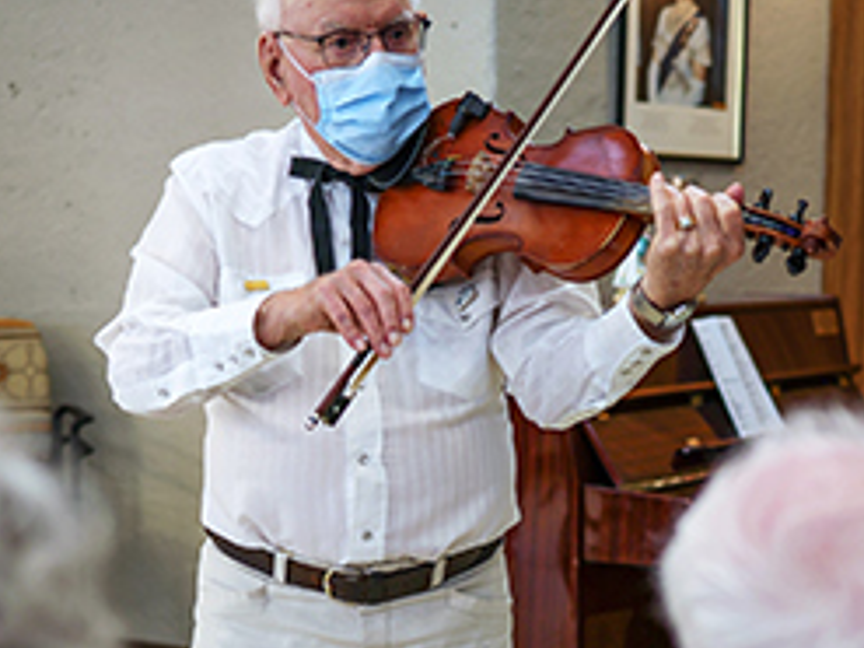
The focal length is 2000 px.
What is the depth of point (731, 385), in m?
4.39
